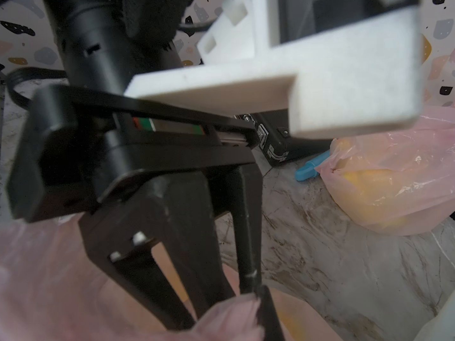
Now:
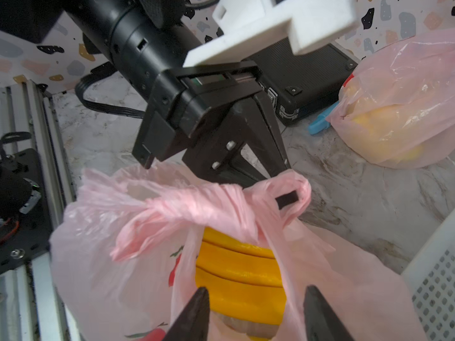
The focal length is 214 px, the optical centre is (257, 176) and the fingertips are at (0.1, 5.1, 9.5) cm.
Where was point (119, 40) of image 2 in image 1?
[70, 35]
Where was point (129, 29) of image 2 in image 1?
[88, 26]
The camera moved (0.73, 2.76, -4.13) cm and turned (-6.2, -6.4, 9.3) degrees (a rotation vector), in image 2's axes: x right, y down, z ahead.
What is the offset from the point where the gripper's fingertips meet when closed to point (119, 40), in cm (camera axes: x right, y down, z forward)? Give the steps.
In image 1: (70, 35)
Lens distortion: small
With the camera's turn undone = (70, 35) rotated by (6.2, 6.4, -9.3) degrees = (77, 45)
Parallax in x = 77 - 119 = -42 px
Pixels from centre = 77 - 257 = -180 px
Depth = (focal length × move right - pixels from centre × move ahead) / parallax = (214 × 0.73 - (-180) × (-4.13)) / (-42) = (156.22 - 743.4) / (-42) = -587.18 / (-42) = 14.0 cm
Right of the camera ≈ -9.1 cm
Down from the camera ≈ -8.3 cm
From the fingertips = (right, down, depth) - fingertips = (-9.1, -8.3, 14.0) - (0.1, 5.1, 9.5) = (-9.2, -13.4, 4.5) cm
Between the fingers? no
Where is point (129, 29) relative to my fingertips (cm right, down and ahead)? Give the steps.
In image 1: (88, 26)
Lens distortion: small
With the camera's turn undone = (88, 26) rotated by (6.2, 6.4, -9.3) degrees = (90, 32)
Parallax in x = 90 - 129 = -39 px
Pixels from centre = 90 - 257 = -167 px
Depth = (focal length × move right - pixels from centre × move ahead) / parallax = (214 × 0.73 - (-167) × (-4.13)) / (-39) = (156.22 - 689.71) / (-39) = -533.49 / (-39) = 13.7 cm
Right of the camera ≈ -8.2 cm
Down from the camera ≈ -8.8 cm
From the fingertips = (right, down, depth) - fingertips = (-8.2, -8.8, 13.7) - (0.1, 5.1, 9.5) = (-8.3, -13.9, 4.2) cm
Between the fingers? no
